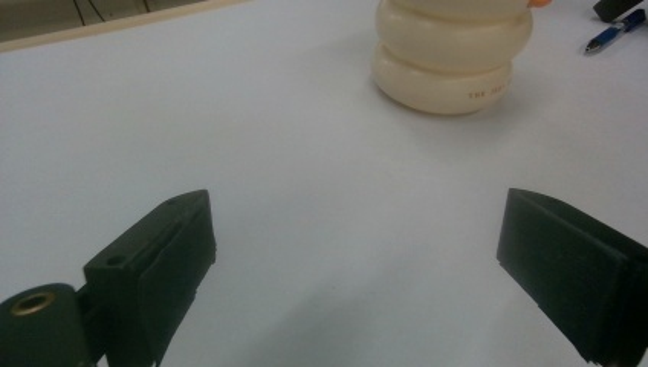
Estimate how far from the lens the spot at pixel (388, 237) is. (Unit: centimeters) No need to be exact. 17 cm.
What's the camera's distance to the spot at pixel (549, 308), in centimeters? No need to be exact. 8 cm.
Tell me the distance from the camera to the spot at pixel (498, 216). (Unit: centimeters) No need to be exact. 18 cm.
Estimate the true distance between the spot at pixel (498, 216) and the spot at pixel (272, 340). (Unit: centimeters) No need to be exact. 13 cm.
